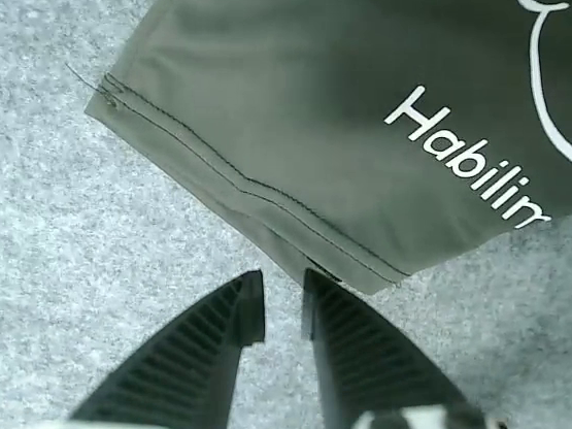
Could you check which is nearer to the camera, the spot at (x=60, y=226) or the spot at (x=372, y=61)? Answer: spot at (x=372, y=61)
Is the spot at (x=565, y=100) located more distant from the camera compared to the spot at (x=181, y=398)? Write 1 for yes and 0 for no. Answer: 1
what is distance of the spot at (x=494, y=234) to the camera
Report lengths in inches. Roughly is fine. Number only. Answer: 8
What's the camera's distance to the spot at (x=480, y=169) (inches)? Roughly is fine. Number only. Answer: 8
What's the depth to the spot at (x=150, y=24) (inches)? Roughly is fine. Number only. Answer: 7
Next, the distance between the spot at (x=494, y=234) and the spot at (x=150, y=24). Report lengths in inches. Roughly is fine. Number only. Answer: 7
